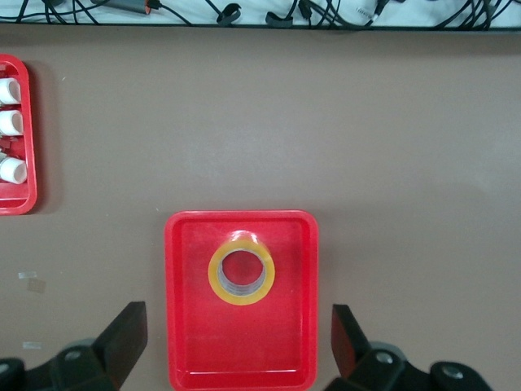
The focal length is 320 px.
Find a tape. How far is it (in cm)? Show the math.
Position in the image: (234, 293)
Endpoints: (217, 294), (267, 247)
Apparent span = √((267 − 217)² + (294 − 247)²) = 69 px
Actual span ≈ 11.5 cm
Depth = focal length × actual span / apparent span = 320 × 11.5 / 69 = 53.3 cm
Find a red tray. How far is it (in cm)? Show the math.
Position in the image: (257, 346)
Endpoints: (167, 300), (317, 300)
Apparent span = 317 − 167 = 150 px
Actual span ≈ 26.5 cm
Depth = focal length × actual span / apparent span = 320 × 26.5 / 150 = 56.5 cm
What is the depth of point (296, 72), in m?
0.560
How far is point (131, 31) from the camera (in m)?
0.547
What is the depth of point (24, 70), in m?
0.521
